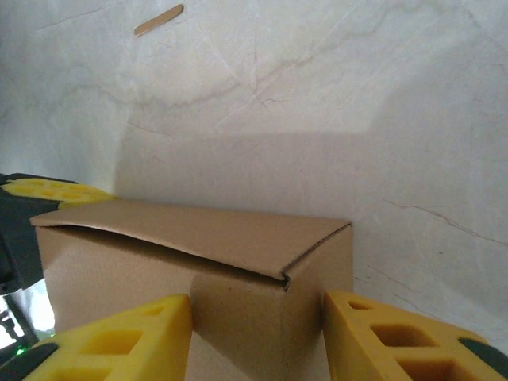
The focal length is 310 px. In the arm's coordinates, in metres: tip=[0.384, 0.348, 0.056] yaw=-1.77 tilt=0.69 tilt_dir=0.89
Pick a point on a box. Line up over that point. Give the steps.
Box: pixel (198, 254)
Where the gripper would land: (255, 309)
Gap right in the image ≈ -0.014 m
Gap up in the image ≈ 0.018 m
Image right, in the arm's axes = (cos(yaw), sin(yaw)) = (cos(-1.77), sin(-1.77)) = (-0.198, -0.980)
Image up, in the arm's axes = (-sin(yaw), cos(yaw)) = (0.980, -0.198)
Move = gap right × image right + gap up × image up = -0.014 × (-0.198, -0.980) + 0.018 × (0.980, -0.198) = (0.020, 0.010) m
New position = tip + move = (0.384, 0.348) + (0.020, 0.010) = (0.404, 0.358) m
Length of the move = √(0.020² + 0.010²) = 0.022 m
Lined up before the move (within 0.02 m)? 0.022 ≥ 0.02, so no
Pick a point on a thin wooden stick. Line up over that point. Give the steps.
Thin wooden stick: pixel (159, 20)
Where the gripper would land: (255, 309)
Gap right in the image ≈ -0.087 m
Gap up in the image ≈ 0.112 m
Image right, in the arm's axes = (cos(yaw), sin(yaw)) = (cos(-1.77), sin(-1.77)) = (-0.198, -0.980)
Image up, in the arm's axes = (-sin(yaw), cos(yaw)) = (0.980, -0.198)
Move = gap right × image right + gap up × image up = -0.087 × (-0.198, -0.980) + 0.112 × (0.980, -0.198) = (0.127, 0.063) m
New position = tip + move = (0.384, 0.348) + (0.127, 0.063) = (0.511, 0.411) m
Length of the move = √(0.127² + 0.063²) = 0.142 m
Lined up before the move (within 0.02 m)? 0.142 ≥ 0.02, so no
